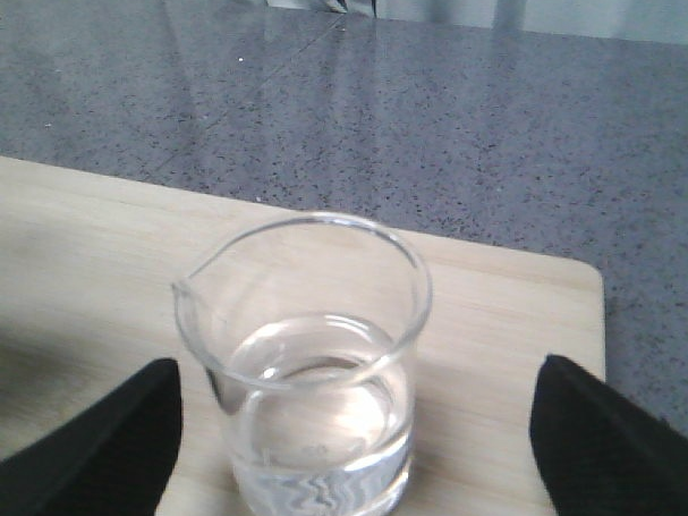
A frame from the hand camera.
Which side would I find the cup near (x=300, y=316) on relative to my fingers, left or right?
left
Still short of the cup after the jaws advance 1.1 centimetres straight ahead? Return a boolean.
true
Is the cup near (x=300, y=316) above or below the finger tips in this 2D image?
above
